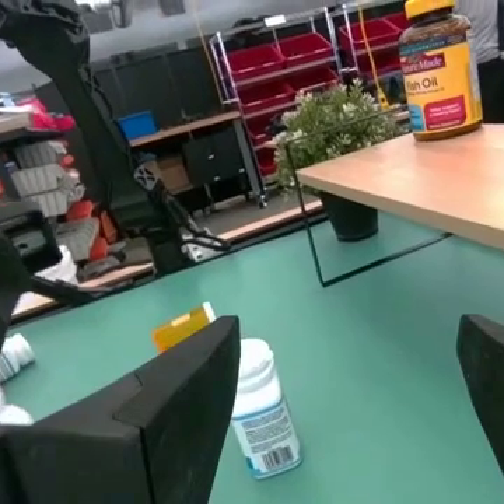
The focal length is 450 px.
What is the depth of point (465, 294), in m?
0.463
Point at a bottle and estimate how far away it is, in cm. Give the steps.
Position in the image: (440, 77)
Edge pixels: (403, 73), (475, 61)
Size in the image = √((475 − 403)² + (73 − 61)²) = 73 px
True size ≈ 6.9 cm
Distance from the camera = focal length × true size ÷ size in the image = 450 × 6.9 ÷ 73 = 42.5 cm
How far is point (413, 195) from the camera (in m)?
0.318
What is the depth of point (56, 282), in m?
0.659
